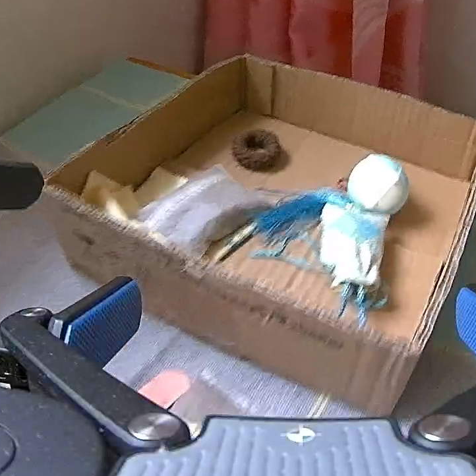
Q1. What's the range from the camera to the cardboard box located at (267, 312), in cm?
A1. 24.1 cm

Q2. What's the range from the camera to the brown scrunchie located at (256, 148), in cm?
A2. 43.4 cm

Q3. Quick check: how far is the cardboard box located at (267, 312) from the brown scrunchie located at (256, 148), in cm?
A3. 21.5 cm

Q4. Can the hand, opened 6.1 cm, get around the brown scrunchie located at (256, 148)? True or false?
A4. true

